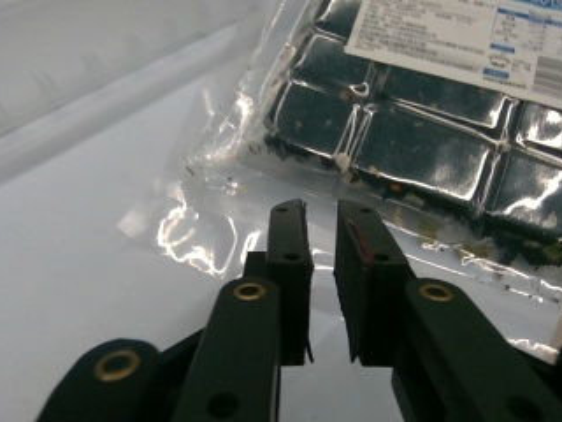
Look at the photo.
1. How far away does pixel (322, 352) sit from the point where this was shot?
129mm
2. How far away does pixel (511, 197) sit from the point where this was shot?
133mm
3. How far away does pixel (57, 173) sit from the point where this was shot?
173mm
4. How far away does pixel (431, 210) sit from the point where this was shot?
150mm
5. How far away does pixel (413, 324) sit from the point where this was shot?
66mm
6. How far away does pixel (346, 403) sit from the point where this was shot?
120mm
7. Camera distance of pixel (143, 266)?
147mm
